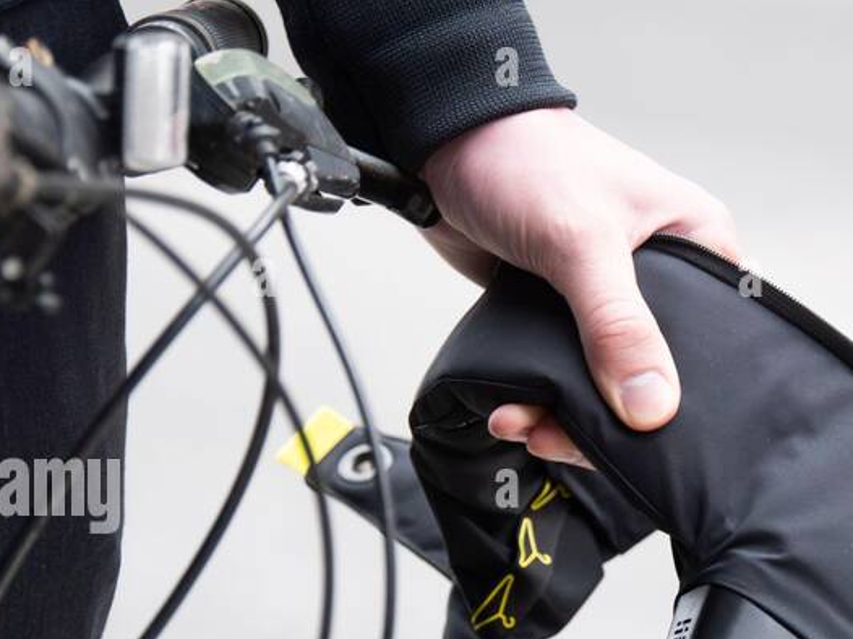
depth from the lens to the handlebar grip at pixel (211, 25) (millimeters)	1152
